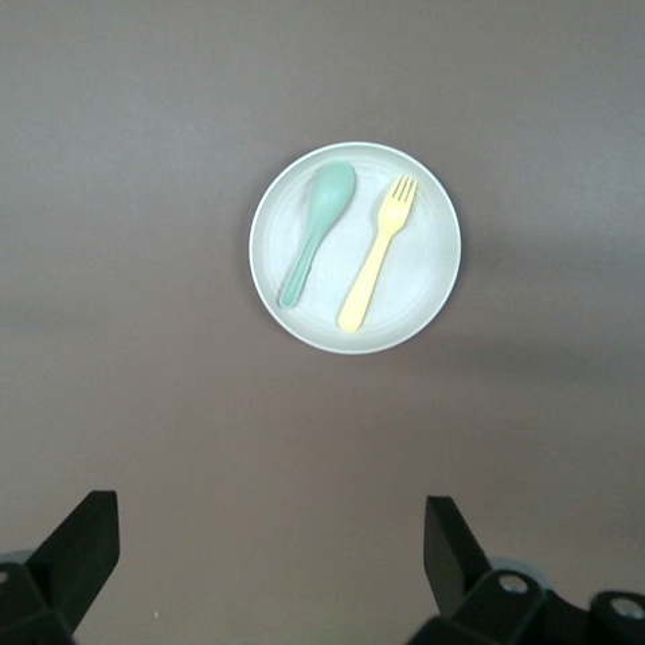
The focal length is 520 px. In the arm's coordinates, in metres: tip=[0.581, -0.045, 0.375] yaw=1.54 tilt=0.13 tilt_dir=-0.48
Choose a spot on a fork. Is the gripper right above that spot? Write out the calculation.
Fork: at (395, 208)
Where the gripper would land: (316, 314)
Gap right in the picture ≈ 0.077 m
Gap up in the picture ≈ 0.102 m
Picture right, in the arm's axes = (cos(yaw), sin(yaw)) = (cos(1.54), sin(1.54)) = (0.031, 1.000)
Picture up, in the arm's axes = (-sin(yaw), cos(yaw)) = (-1.000, 0.031)
Move = gap right × picture right + gap up × picture up = 0.077 × (0.031, 1.000) + 0.102 × (-1.000, 0.031) = (-0.100, 0.080) m
New position = tip + move = (0.581, -0.045) + (-0.100, 0.080) = (0.481, 0.035) m
Distance to move = √((-0.100)² + 0.080²) = 0.128 m
Lined up (within 0.02 m)? 0.128 ≥ 0.02, so no
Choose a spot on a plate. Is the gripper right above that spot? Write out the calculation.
Plate: at (422, 261)
Where the gripper would land: (316, 314)
Gap right in the picture ≈ 0.105 m
Gap up in the picture ≈ 0.052 m
Picture right, in the arm's axes = (cos(yaw), sin(yaw)) = (cos(1.54), sin(1.54)) = (0.031, 1.000)
Picture up, in the arm's axes = (-sin(yaw), cos(yaw)) = (-1.000, 0.031)
Move = gap right × picture right + gap up × picture up = 0.105 × (0.031, 1.000) + 0.052 × (-1.000, 0.031) = (-0.049, 0.107) m
New position = tip + move = (0.581, -0.045) + (-0.049, 0.107) = (0.532, 0.062) m
Distance to move = √((-0.049)² + 0.107²) = 0.118 m
Lined up (within 0.02 m)? 0.118 ≥ 0.02, so no
